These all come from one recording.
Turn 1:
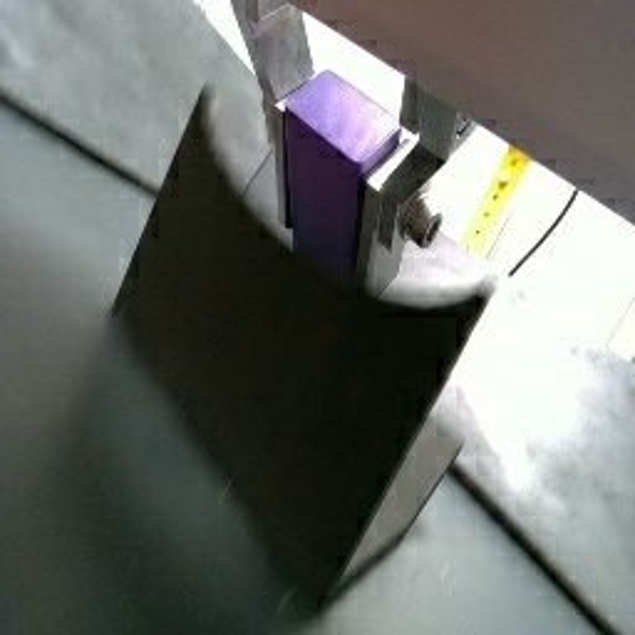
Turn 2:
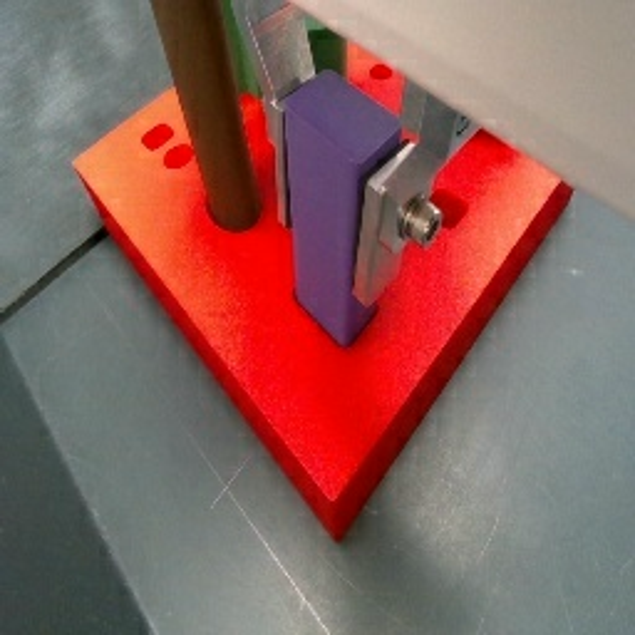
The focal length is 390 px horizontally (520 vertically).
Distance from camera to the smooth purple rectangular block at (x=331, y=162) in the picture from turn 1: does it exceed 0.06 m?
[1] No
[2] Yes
2
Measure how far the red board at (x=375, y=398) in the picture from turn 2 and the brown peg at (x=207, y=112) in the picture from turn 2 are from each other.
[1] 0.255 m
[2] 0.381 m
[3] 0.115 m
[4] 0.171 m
3
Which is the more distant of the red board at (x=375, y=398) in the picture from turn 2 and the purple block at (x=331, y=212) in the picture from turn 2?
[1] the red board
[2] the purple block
1
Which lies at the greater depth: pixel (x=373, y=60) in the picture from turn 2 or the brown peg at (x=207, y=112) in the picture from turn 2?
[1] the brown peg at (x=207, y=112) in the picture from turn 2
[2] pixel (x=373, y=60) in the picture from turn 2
2
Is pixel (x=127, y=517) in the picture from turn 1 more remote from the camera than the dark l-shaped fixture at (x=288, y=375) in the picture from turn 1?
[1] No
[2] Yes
1
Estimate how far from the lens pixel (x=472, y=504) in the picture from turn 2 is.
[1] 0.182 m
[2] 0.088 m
1
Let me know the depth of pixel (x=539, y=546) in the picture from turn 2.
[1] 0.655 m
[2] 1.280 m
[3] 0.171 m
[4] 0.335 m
3
